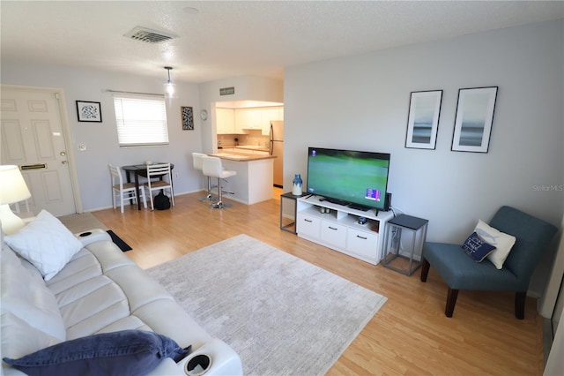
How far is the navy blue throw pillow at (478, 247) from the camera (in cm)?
244.3
